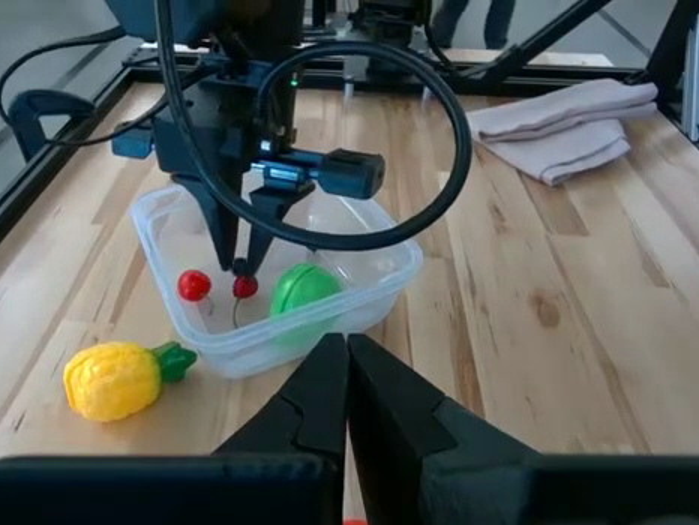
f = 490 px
(1) Facing the same way as the lens, would the tiny red cherry at (x=194, y=285) be off to your left or right?
Solution: left
(2) After a left-right mirror of this image, would the yellow fruit at (x=117, y=372) sit in the left or right half?
Solution: right
(3) Suppose the lens faces north horizontally: is the yellow fruit at (x=117, y=372) more to the west or east of the image centre?
Solution: west
(4) Does the tiny red cherry at (x=194, y=285) lie within pixel columns 0 to width / 2?
Solution: yes
